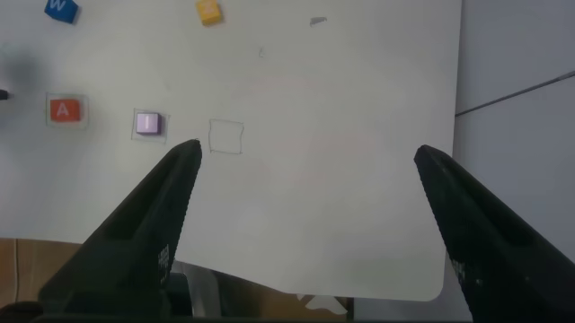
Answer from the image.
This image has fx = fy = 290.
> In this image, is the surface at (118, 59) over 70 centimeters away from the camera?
no
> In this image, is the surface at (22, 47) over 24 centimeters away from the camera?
yes
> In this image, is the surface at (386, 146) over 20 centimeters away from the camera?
yes
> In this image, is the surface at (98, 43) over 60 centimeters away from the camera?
no
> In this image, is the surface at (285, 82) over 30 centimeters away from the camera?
yes
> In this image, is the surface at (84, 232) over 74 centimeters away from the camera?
no
